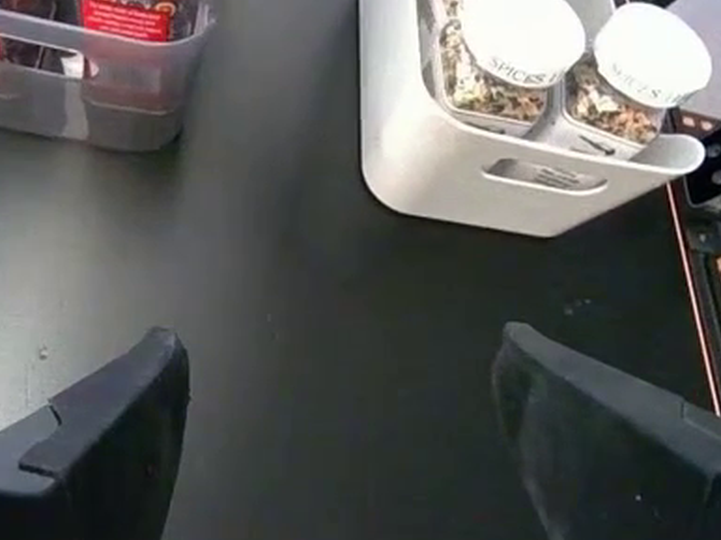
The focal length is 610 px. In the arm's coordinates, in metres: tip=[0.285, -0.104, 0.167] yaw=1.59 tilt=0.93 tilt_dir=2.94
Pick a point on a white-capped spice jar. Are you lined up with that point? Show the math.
White-capped spice jar: pixel (512, 42)
Going straight down, the gripper lands at: (204, 500)
Offset right in the image: about 0.084 m
Offset up in the image: about 0.140 m
Image right, in the arm's axes = (cos(yaw), sin(yaw)) = (cos(1.59), sin(1.59)) = (-0.019, 1.000)
Image up, in the arm's axes = (-sin(yaw), cos(yaw)) = (-1.000, -0.019)
Move = offset right * image right + offset up * image up = 0.084 * (-0.019, 1.000) + 0.140 * (-1.000, -0.019) = (-0.142, 0.081) m
Goal = tip + move = (0.285, -0.104) + (-0.142, 0.081) = (0.143, -0.023) m
Distance to move = sqrt((-0.142)^2 + 0.081^2) = 0.163 m
Lined up (within 0.02 m)? 0.163 >= 0.02, so no
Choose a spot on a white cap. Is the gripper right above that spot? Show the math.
White cap: pixel (649, 51)
Going straight down, the gripper lands at: (204, 500)
Offset right in the image: about 0.145 m
Offset up in the image: about 0.150 m
Image right, in the arm's axes = (cos(yaw), sin(yaw)) = (cos(1.59), sin(1.59)) = (-0.019, 1.000)
Image up, in the arm's axes = (-sin(yaw), cos(yaw)) = (-1.000, -0.019)
Move = offset right * image right + offset up * image up = 0.145 * (-0.019, 1.000) + 0.150 * (-1.000, -0.019) = (-0.153, 0.142) m
Goal = tip + move = (0.285, -0.104) + (-0.153, 0.142) = (0.132, 0.038) m
Distance to move = sqrt((-0.153)^2 + 0.142^2) = 0.209 m
Lined up (within 0.02 m)? 0.209 >= 0.02, so no
